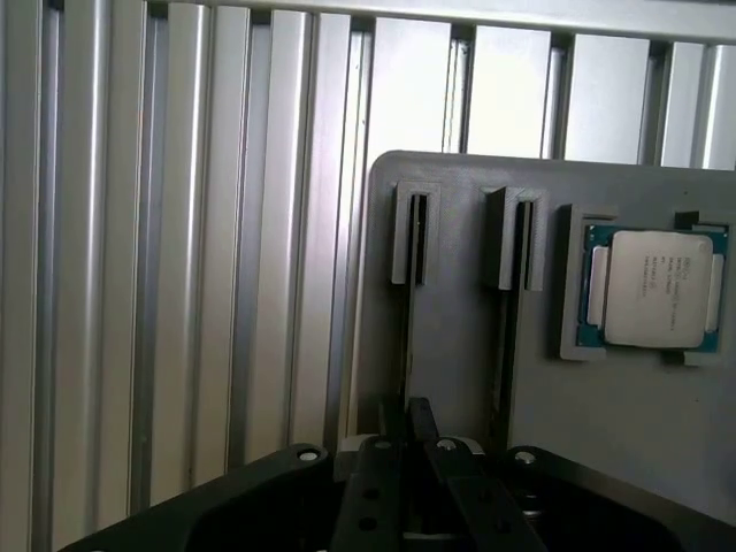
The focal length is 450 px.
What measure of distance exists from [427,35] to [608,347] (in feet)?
0.47

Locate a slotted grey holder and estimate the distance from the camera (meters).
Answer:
(453, 346), 0.175 meters

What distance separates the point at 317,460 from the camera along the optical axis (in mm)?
99

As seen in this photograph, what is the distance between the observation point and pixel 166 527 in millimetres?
76

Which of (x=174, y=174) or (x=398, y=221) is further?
(x=174, y=174)

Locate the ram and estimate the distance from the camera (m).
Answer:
[408,298], 0.160 m

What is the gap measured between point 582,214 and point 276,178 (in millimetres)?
116

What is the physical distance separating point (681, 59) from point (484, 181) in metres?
0.10

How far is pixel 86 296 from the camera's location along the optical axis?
181 millimetres

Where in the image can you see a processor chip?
(656,289)

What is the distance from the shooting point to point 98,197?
18.0 cm

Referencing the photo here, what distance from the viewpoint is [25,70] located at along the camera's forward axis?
17.6cm

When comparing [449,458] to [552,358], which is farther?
[552,358]

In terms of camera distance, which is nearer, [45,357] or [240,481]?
[240,481]

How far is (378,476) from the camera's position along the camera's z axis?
94 mm

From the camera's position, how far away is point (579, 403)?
0.581 ft

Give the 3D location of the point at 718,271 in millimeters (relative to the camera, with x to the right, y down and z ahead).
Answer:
(128, -3, 163)

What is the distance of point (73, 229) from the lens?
18.0 cm

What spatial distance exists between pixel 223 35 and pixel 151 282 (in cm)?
10.2

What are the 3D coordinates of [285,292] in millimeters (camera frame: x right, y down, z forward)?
(-33, 5, 183)
